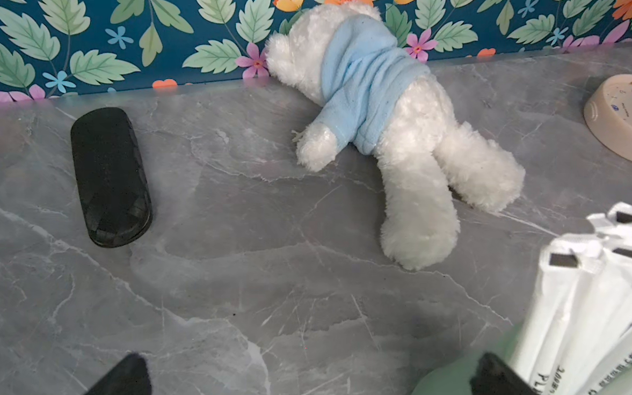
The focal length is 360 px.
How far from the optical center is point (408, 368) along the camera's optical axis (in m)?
0.33

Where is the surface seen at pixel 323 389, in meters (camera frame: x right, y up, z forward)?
(0.006, -0.148, 0.312)

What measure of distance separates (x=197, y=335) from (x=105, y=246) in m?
0.12

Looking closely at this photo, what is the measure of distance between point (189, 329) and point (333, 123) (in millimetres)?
223

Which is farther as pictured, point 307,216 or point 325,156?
point 307,216

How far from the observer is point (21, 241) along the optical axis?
1.171 feet

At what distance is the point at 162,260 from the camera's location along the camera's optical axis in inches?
14.07

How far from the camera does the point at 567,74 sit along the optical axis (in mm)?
556

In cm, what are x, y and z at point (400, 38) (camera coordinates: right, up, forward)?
(12.0, 21.5, 50.2)

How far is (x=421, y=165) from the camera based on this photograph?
0.35m

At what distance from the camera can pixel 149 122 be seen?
438 mm

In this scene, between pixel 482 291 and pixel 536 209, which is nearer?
pixel 482 291

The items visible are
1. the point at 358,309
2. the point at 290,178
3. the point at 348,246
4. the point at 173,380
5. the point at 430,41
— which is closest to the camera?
the point at 173,380

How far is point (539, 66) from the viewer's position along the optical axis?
22.11 inches

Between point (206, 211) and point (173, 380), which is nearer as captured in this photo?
point (173, 380)

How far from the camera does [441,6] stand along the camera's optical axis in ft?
1.57

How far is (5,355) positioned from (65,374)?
0.05m

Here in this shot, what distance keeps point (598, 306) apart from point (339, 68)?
0.31 metres

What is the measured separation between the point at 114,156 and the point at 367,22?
29.5 centimetres

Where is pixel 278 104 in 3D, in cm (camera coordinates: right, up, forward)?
(-5.1, 11.6, 47.0)

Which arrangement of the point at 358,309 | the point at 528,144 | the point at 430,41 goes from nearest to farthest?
the point at 358,309
the point at 528,144
the point at 430,41

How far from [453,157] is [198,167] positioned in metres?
0.28

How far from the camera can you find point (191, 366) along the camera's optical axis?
31.4 centimetres
